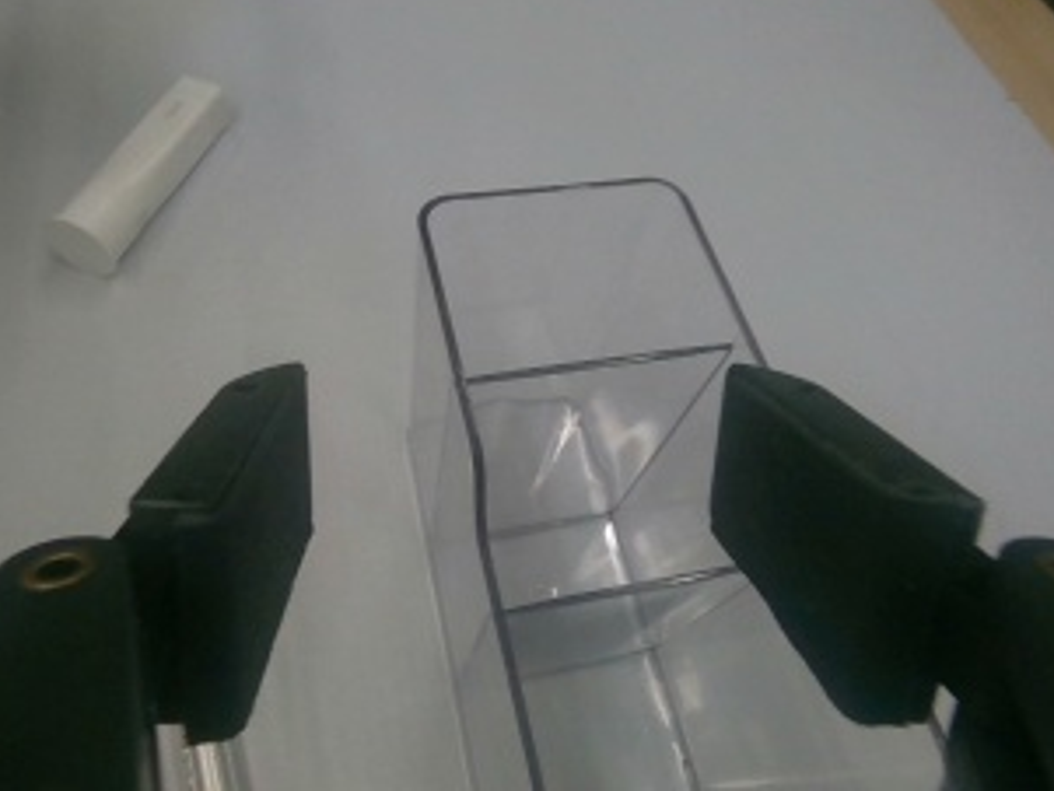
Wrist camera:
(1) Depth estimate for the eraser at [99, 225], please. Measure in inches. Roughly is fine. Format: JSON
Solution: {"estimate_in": 10}
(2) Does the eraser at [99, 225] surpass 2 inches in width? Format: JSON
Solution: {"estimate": false}
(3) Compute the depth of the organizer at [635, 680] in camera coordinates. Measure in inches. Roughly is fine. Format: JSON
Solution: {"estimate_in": 8}
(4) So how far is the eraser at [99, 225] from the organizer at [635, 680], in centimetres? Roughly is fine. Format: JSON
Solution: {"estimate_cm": 22}
